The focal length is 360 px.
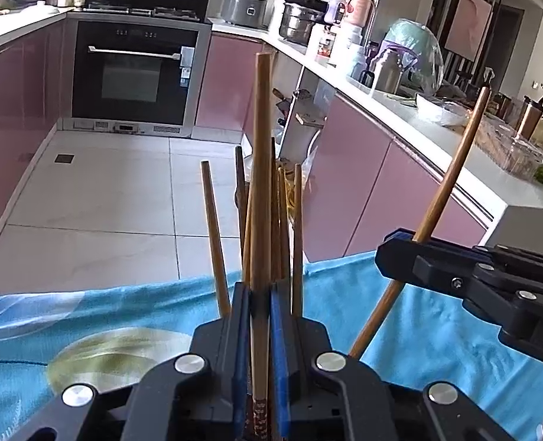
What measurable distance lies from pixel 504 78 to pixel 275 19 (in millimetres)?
3181

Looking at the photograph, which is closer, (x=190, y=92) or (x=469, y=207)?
(x=469, y=207)

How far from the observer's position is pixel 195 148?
2255mm

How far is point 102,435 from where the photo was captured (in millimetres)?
62

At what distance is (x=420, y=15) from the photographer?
1.549 meters

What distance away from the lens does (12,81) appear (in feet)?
3.623

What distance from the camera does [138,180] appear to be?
5.961 feet

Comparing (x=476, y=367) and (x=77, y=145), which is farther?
(x=77, y=145)

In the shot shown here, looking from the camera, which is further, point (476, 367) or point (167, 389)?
point (476, 367)

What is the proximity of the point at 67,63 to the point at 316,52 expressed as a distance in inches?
57.47

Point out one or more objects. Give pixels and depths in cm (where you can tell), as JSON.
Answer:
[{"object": "long chopstick", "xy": [262, 148]}, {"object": "oven", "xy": [134, 78], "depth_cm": 199.2}]

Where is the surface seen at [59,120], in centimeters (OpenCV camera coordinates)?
(-135.4, -62.6, 197.8)

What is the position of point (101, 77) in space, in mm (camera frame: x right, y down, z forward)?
(-1035, -861, 1922)

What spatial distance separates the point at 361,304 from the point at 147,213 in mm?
1393

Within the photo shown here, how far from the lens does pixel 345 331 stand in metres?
0.371

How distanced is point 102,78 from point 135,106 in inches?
11.14

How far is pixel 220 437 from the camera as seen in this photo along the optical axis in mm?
69

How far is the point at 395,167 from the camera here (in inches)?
36.95
